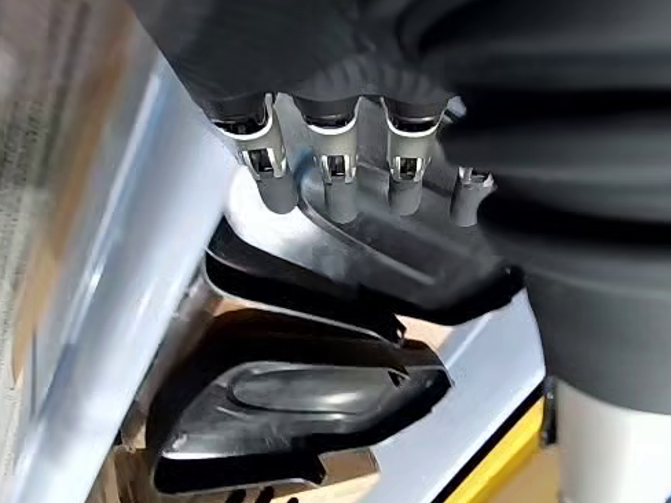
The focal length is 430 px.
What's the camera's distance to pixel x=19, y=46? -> The estimated depth of pixel x=19, y=46 from the camera is 60.6cm.
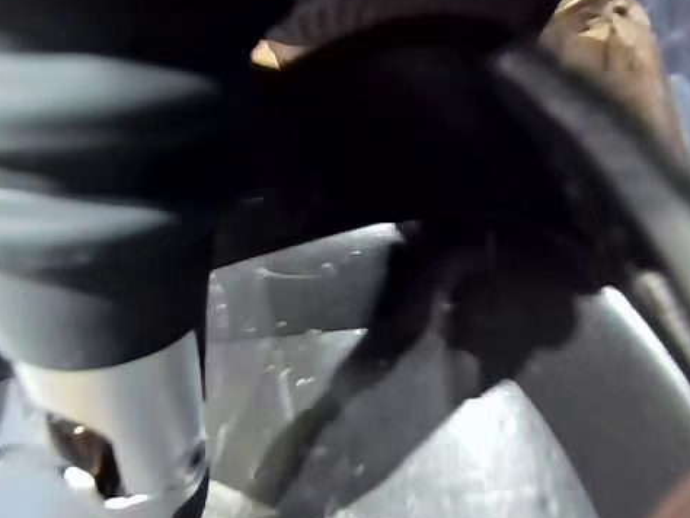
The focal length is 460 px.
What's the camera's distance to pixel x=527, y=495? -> The estimated depth of pixel x=527, y=495 from the camera is 7.6cm.
